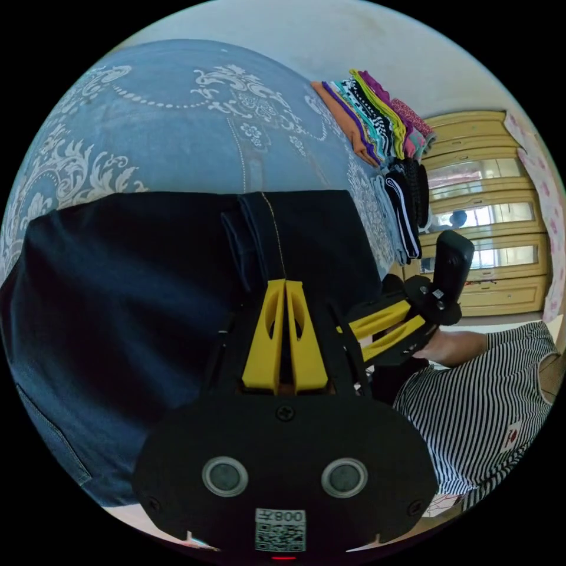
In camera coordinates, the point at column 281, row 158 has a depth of 349 millimetres.
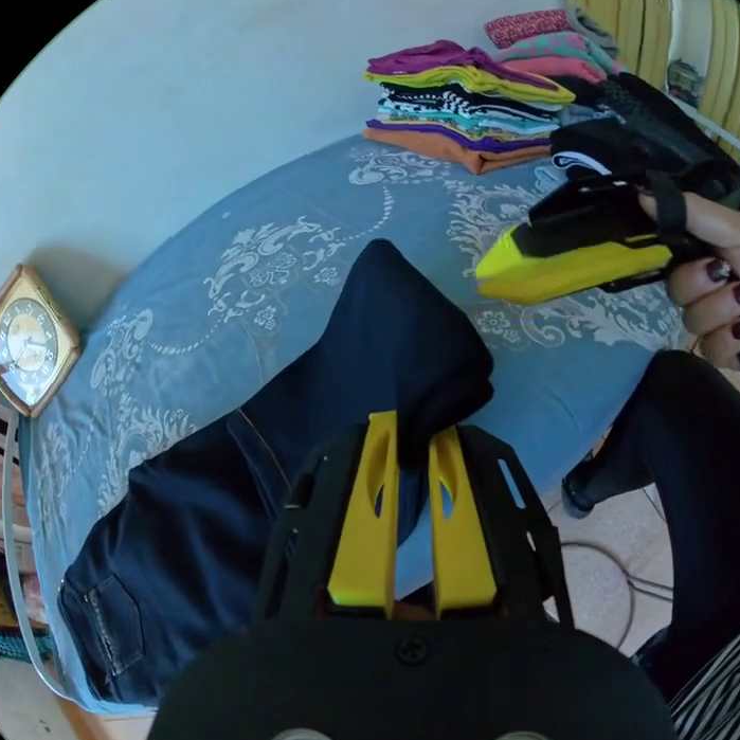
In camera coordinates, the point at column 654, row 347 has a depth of 414 millimetres.
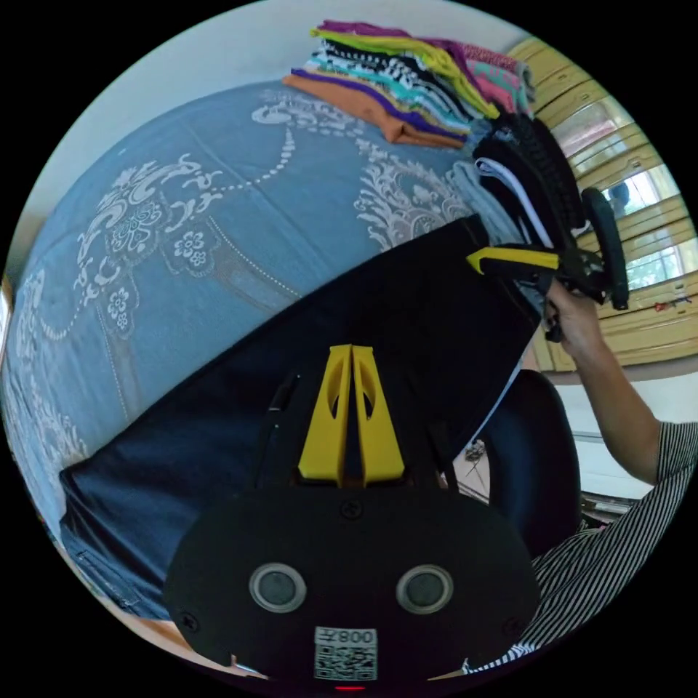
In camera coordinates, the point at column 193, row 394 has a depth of 240 millimetres.
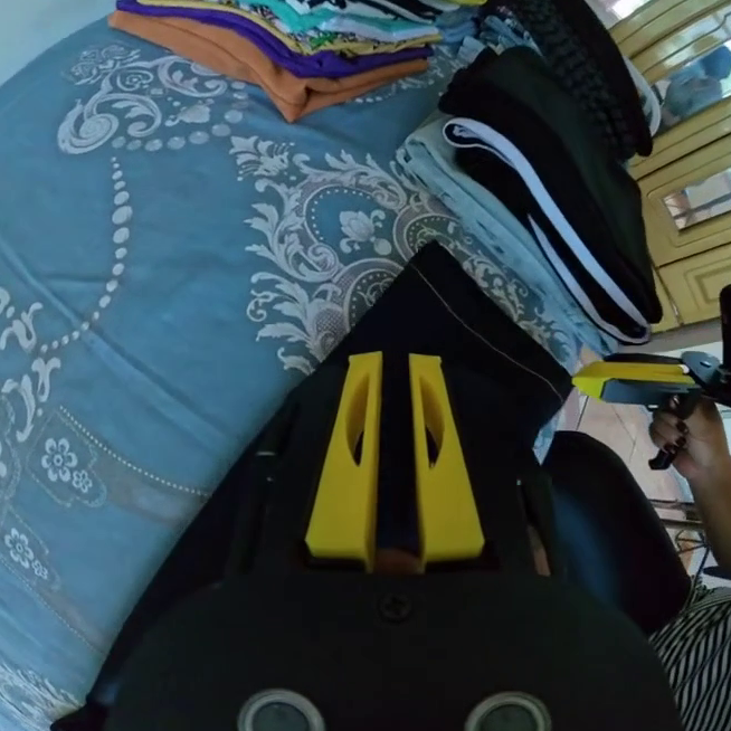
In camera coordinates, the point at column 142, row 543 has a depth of 289 millimetres.
